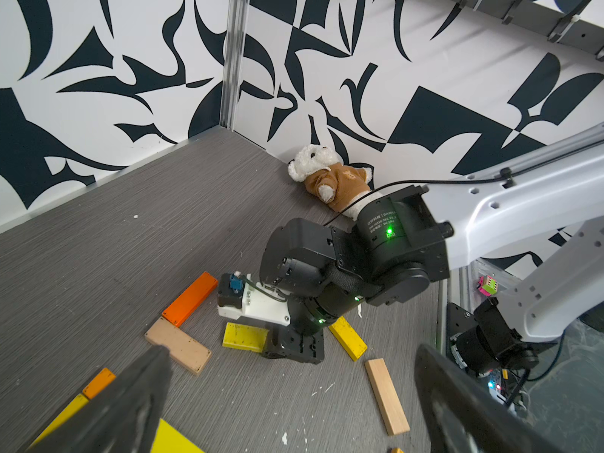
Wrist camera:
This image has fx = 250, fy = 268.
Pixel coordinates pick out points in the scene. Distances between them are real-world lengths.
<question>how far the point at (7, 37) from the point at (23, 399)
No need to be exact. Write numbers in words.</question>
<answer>Forty-three centimetres</answer>
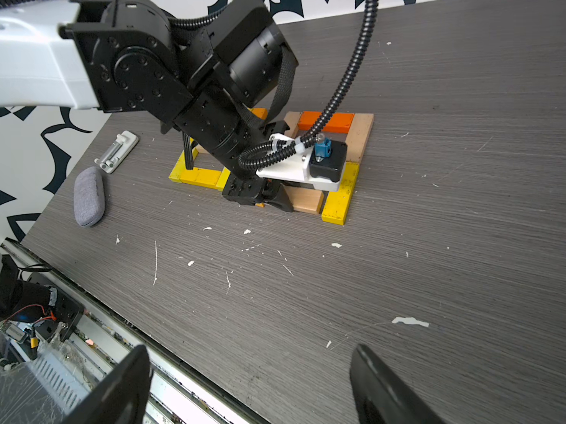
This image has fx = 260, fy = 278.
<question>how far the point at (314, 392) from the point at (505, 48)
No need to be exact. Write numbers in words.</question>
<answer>Fifty-one centimetres</answer>
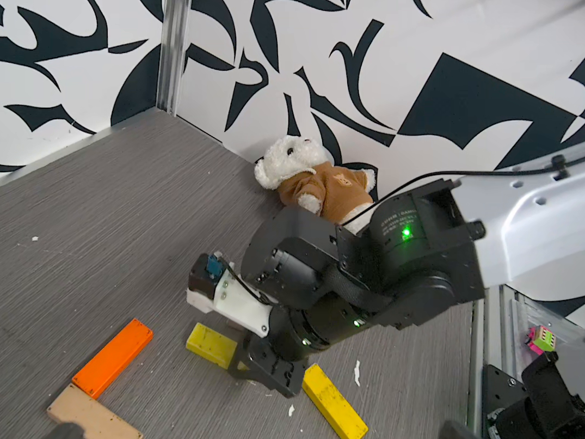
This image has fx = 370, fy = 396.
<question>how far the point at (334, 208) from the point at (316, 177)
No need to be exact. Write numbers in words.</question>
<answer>Six centimetres</answer>
